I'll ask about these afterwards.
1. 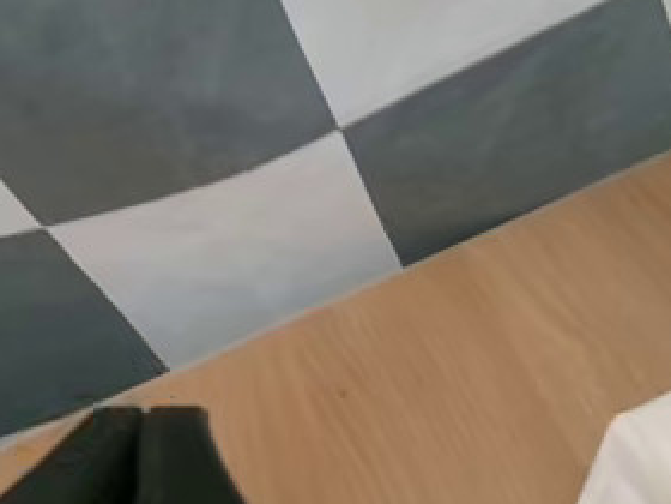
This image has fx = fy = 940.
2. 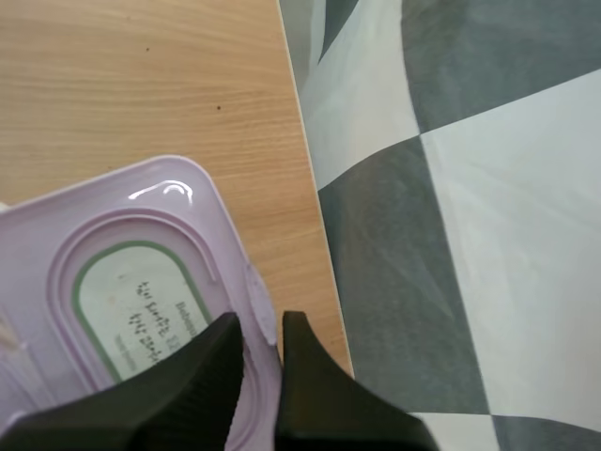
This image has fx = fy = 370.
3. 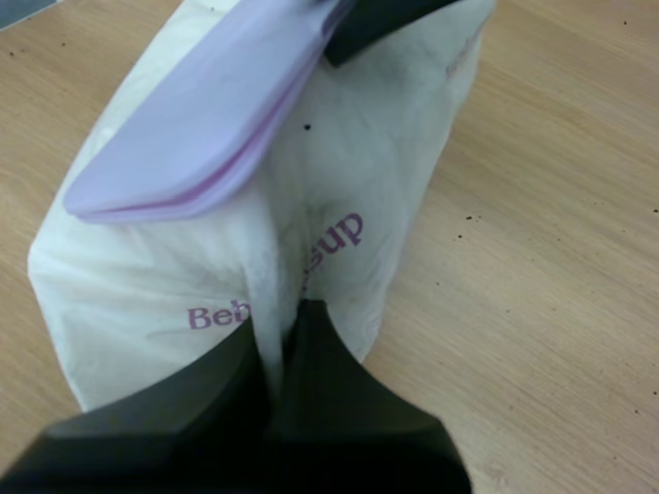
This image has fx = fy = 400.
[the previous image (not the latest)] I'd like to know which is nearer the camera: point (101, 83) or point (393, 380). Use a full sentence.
Weighing point (101, 83) against point (393, 380) for camera distance, the nearer is point (101, 83).
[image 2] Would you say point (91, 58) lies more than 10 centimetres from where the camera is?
yes
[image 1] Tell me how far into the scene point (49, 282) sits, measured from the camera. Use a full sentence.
Point (49, 282) appears at a camera distance of 46.6 centimetres.
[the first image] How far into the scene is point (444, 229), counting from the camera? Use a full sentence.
Point (444, 229) is at a depth of 45.7 centimetres.
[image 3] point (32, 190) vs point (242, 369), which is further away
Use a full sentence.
Ranking point (32, 190) and point (242, 369) by depth, the farther comes out as point (32, 190).
